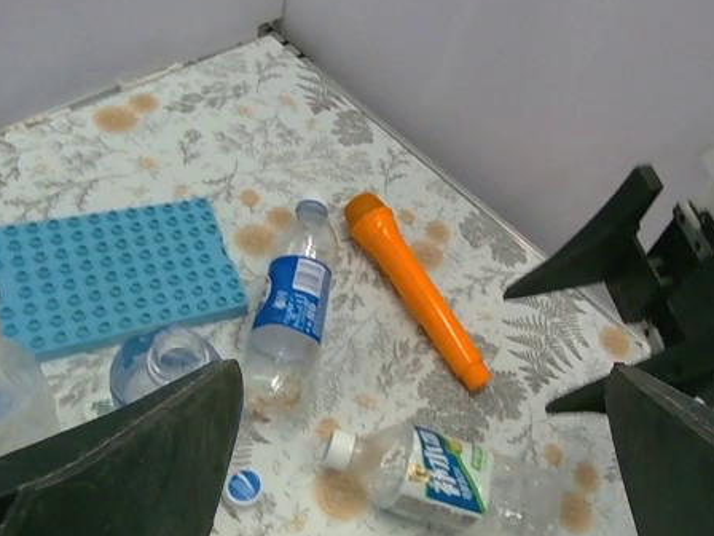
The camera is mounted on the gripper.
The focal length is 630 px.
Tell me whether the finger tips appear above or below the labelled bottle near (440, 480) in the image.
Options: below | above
above
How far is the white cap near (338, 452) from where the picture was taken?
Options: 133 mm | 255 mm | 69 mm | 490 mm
490 mm
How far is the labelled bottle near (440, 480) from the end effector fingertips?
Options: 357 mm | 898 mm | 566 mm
357 mm
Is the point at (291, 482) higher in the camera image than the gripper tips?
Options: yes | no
no
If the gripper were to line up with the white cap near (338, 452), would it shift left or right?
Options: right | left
left
